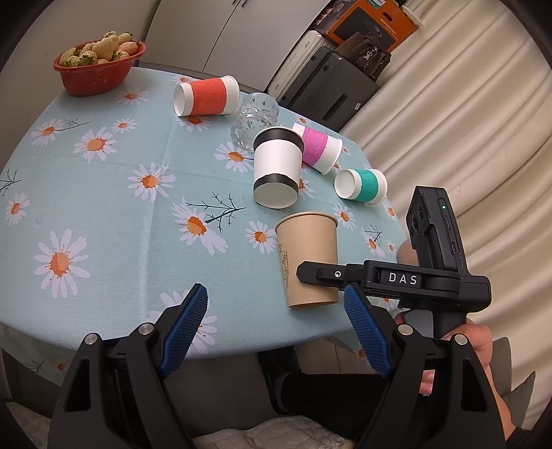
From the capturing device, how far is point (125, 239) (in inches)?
6.31

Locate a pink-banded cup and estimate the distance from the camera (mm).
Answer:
(317, 147), 332 mm

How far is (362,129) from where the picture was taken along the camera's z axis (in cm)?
111.7

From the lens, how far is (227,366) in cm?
49.4

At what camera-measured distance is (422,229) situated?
0.162m

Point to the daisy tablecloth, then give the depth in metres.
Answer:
(104,207), 0.158 metres

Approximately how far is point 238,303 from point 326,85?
1.198 meters

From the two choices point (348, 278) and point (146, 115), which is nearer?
point (348, 278)

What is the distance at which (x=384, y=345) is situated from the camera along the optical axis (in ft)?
0.216

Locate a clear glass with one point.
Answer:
[255, 117]

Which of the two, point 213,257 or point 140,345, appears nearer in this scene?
point 140,345

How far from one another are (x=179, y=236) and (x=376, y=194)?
1.133 feet

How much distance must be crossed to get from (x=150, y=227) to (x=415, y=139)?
1.169 meters

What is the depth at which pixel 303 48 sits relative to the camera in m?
1.020

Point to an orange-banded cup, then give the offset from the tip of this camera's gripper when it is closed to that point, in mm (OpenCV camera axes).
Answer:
[207,95], offset (-103, -235, 126)

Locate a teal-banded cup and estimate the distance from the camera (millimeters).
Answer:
(362, 185), 351 millimeters

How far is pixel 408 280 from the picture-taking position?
123mm

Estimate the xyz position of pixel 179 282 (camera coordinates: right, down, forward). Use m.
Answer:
(-0.086, 0.045, 0.171)

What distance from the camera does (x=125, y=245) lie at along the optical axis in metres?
0.158

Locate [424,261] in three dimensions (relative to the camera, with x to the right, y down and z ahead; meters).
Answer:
(0.135, 0.027, 0.161)

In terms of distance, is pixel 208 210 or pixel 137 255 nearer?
pixel 137 255

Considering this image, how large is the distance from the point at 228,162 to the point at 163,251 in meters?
0.158
